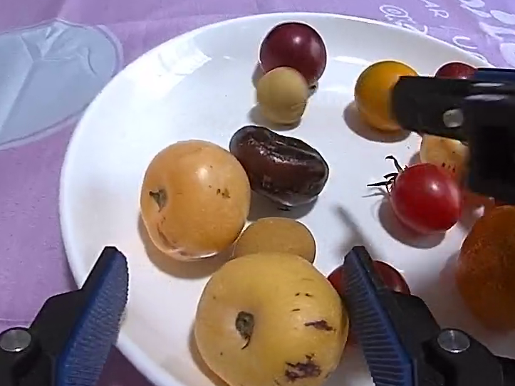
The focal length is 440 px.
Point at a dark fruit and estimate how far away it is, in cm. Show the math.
Position in the image: (291, 44)
Opposite edges: (263, 42), (326, 59)
Size in pixels = sqrt((326 - 263)**2 + (59 - 42)**2) = 65 px
True size ~ 3.7 cm
Depth = focal length * true size / size in pixels = 440 * 3.7 / 65 = 25.0 cm
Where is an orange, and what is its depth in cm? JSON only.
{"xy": [513, 266], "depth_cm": 12.5}
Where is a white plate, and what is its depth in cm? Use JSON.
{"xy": [189, 90], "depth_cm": 23.9}
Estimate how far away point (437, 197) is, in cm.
16.6
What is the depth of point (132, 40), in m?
0.318
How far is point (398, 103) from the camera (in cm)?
14.4
